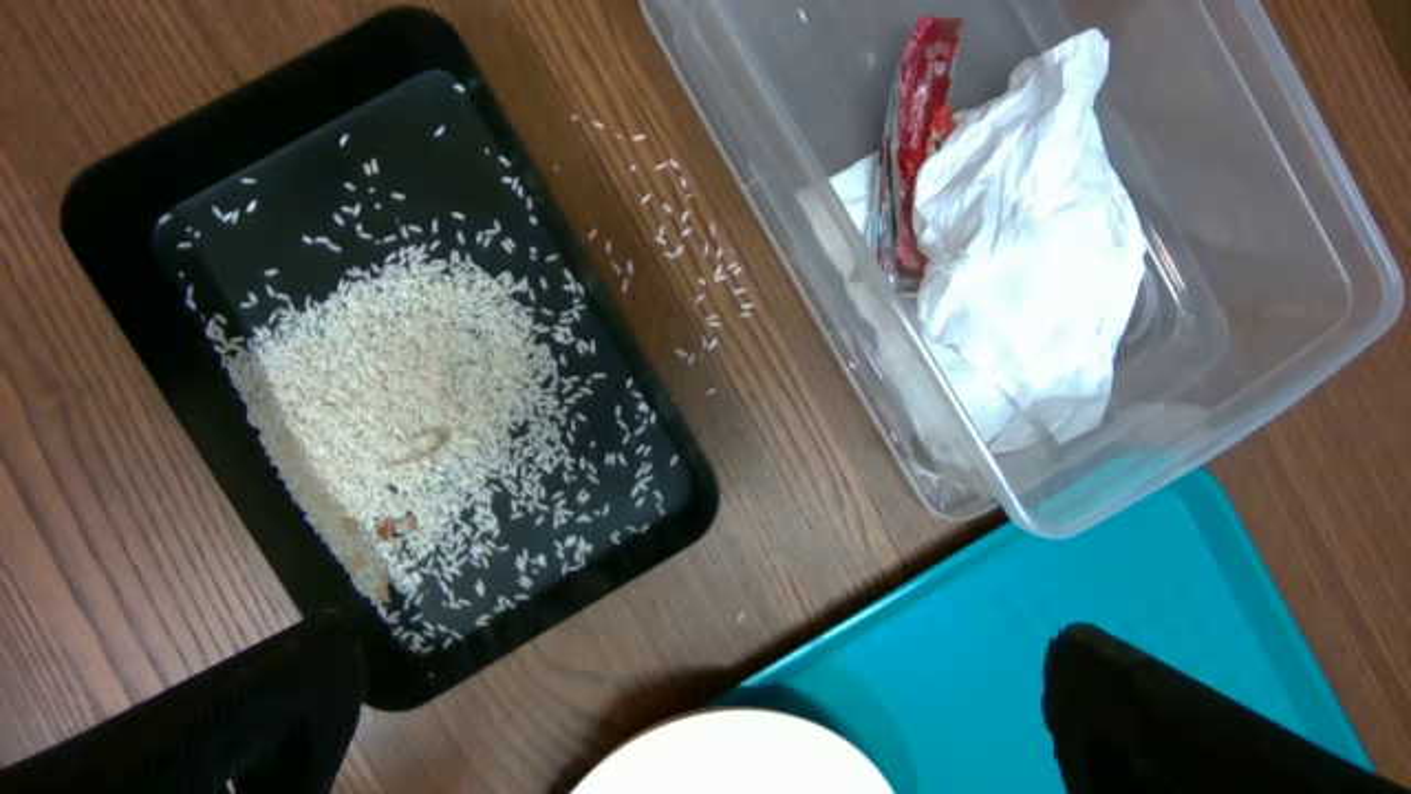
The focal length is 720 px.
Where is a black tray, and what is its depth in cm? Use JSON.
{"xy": [173, 175], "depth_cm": 32.6}
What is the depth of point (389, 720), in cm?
34.5
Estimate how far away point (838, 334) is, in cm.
36.3
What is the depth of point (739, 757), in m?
0.346
